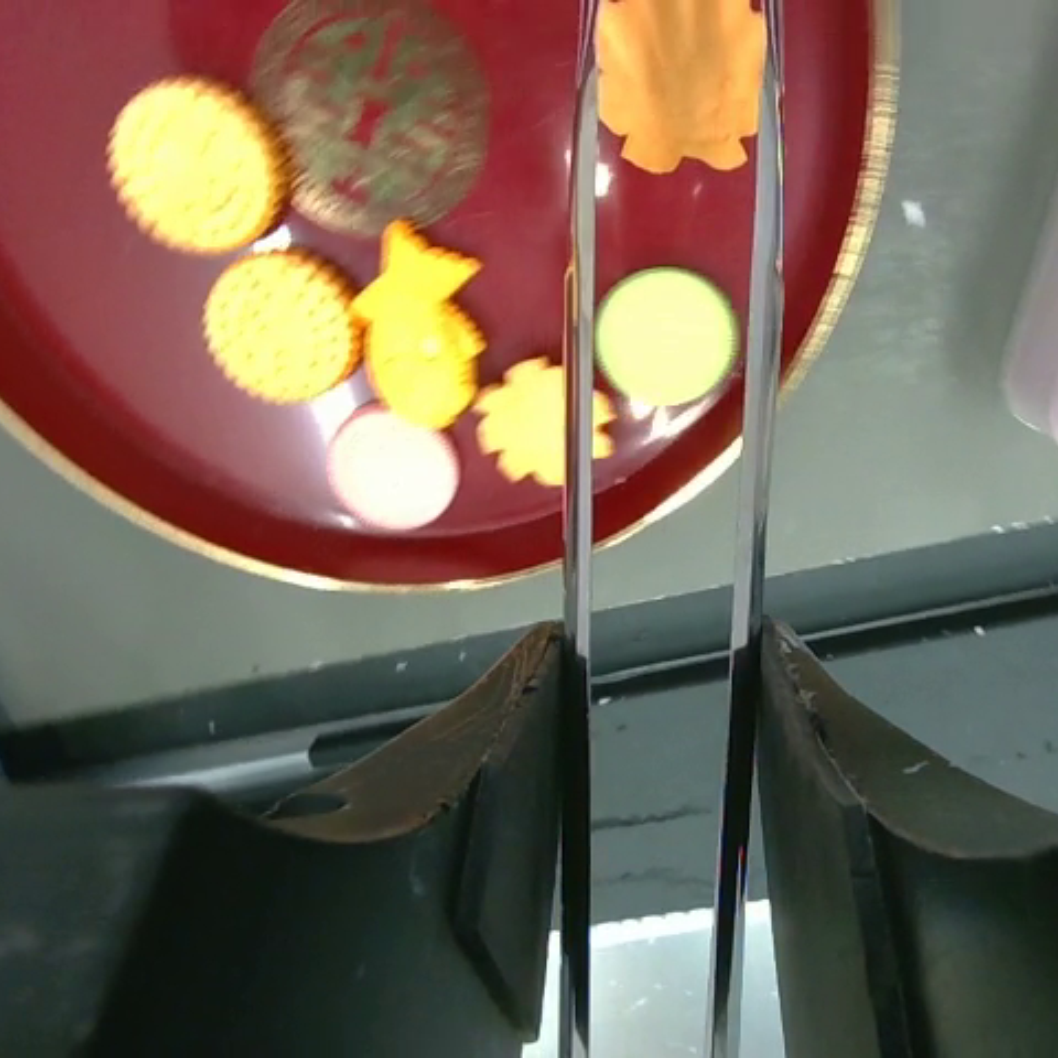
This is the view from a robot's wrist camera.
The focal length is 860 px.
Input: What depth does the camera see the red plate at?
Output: 26.1 centimeters.
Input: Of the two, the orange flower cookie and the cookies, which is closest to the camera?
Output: The orange flower cookie.
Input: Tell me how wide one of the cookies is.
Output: 5.0 centimeters.
